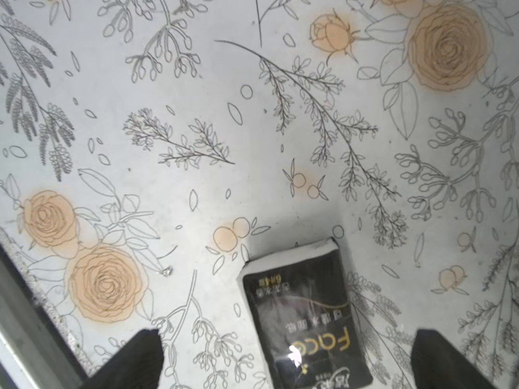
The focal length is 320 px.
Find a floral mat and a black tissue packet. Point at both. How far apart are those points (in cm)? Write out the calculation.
Floral mat: pixel (475, 178), depth ≈ 15.6 cm
Black tissue packet: pixel (306, 325), depth ≈ 13.8 cm
Offset in the image plane ≈ 10.3 cm
Depth offset = 15.6 - 13.8 = 1.8 cm
Straight-line distance = √(offset in the image plane² + depth offset²) = √(10.3² + 1.8²) = 10.5 cm
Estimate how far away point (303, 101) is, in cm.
15.3
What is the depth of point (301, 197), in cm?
15.7
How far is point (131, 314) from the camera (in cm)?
16.2
